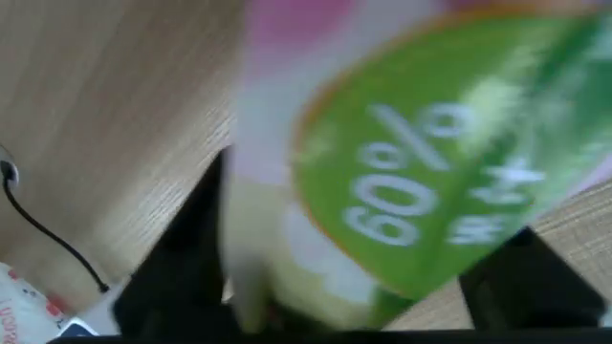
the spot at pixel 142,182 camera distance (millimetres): 299
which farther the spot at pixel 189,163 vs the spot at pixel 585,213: spot at pixel 189,163
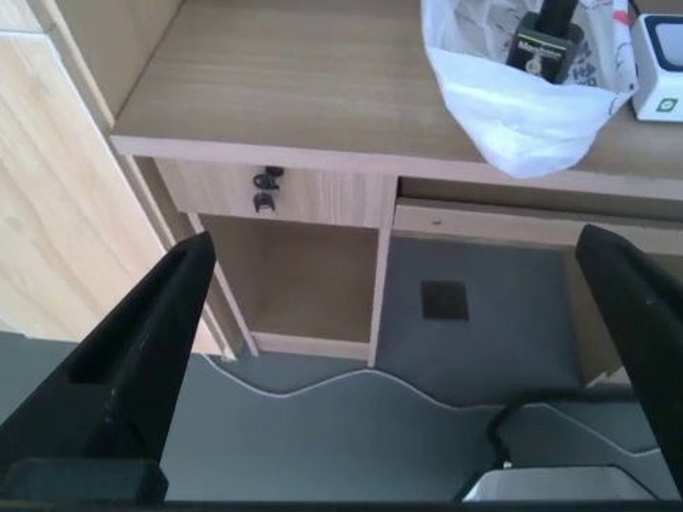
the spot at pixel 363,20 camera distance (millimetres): 650
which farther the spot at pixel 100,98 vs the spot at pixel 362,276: spot at pixel 362,276
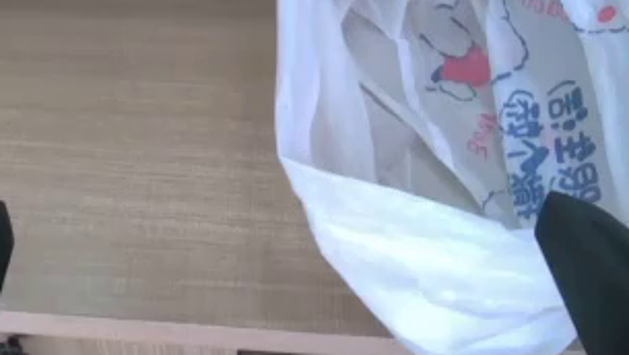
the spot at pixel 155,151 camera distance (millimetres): 461
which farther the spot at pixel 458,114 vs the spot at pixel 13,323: spot at pixel 458,114
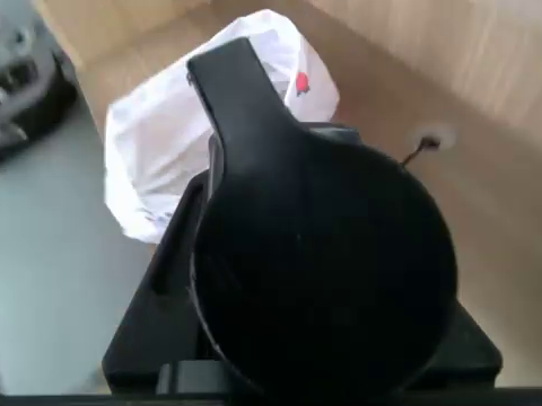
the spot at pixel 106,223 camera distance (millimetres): 1381
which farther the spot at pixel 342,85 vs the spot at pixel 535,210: spot at pixel 342,85
